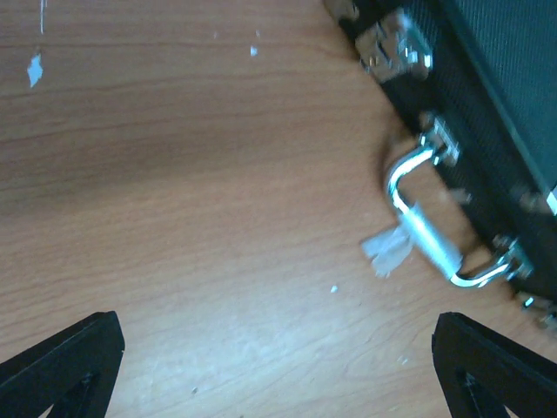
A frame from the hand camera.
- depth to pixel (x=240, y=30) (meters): 0.17
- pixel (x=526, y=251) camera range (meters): 0.20
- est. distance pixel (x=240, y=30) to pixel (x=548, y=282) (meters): 0.24
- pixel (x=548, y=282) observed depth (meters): 0.21
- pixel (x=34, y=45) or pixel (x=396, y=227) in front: pixel (x=34, y=45)
